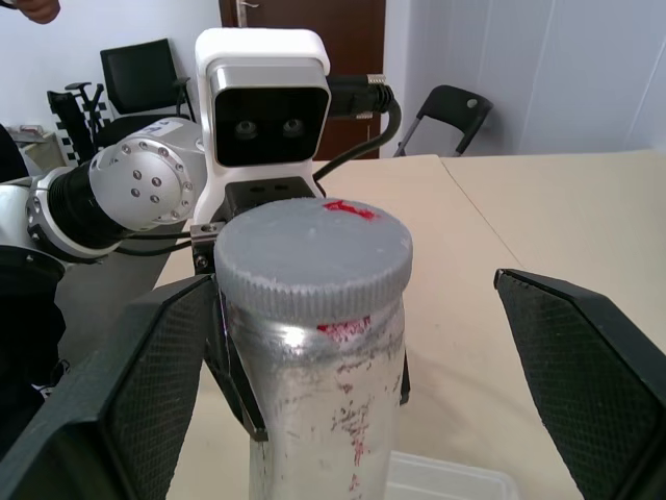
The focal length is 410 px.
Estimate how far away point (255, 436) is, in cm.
11.0
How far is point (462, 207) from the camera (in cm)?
54.4
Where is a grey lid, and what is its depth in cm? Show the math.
Location: (319, 260)
Endpoints: (215, 261), (411, 261)
Size in pixels = 411 − 215 = 196 px
Physical size ≈ 4.5 cm
Distance = focal length × physical size ÷ size in pixels = 410 × 4.5 ÷ 196 = 9.4 cm
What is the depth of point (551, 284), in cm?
8.3
